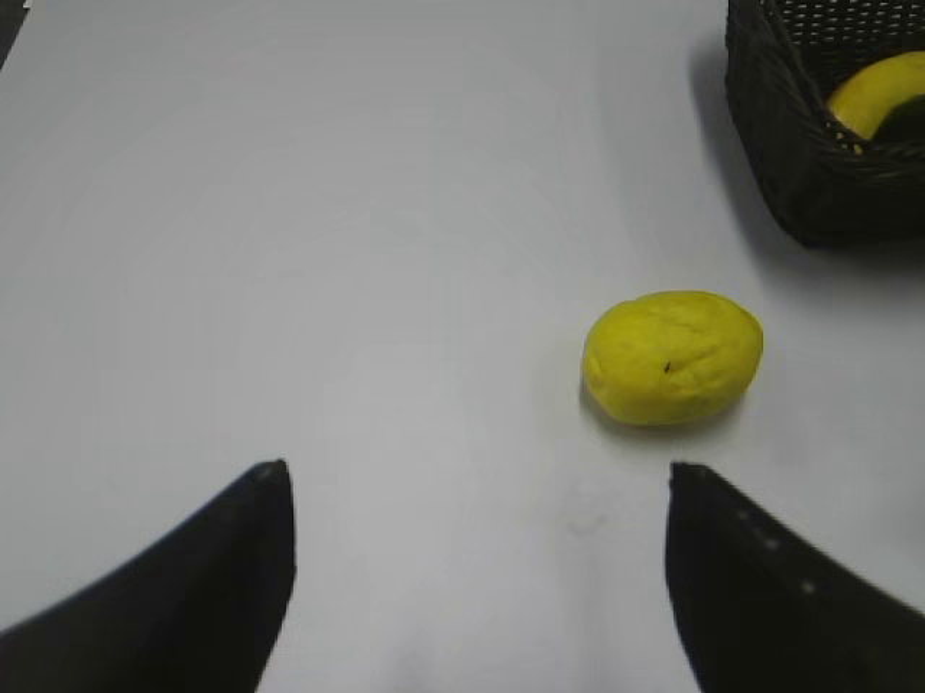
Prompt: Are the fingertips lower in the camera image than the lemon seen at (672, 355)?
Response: Yes.

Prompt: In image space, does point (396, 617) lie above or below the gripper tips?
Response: Below.

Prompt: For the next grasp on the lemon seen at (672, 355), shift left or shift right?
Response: Right.

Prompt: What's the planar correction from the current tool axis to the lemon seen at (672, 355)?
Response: Right 87 millimetres / down 49 millimetres.

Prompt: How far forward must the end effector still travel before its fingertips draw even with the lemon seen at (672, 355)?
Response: ~188 millimetres.

